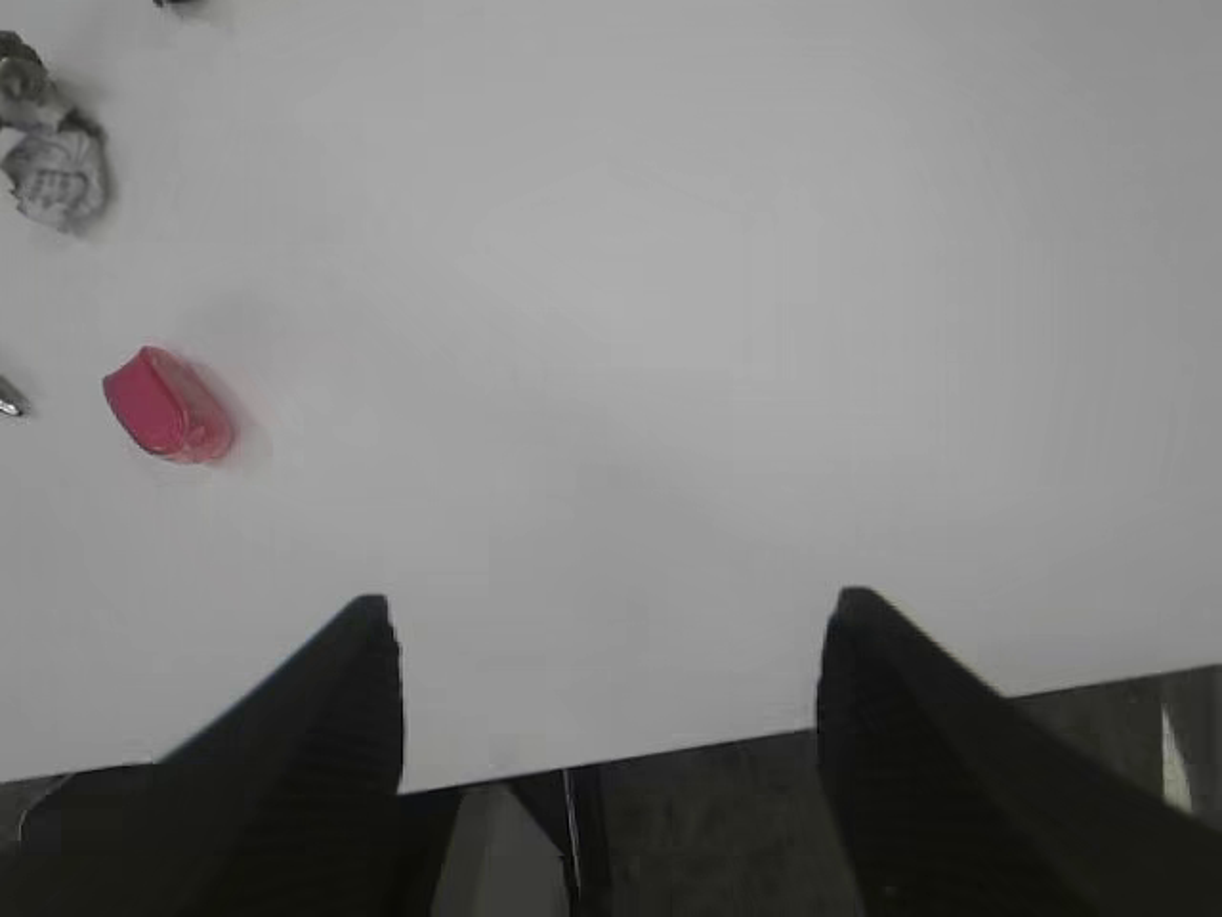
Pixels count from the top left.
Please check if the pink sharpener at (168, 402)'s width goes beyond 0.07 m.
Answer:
Nope.
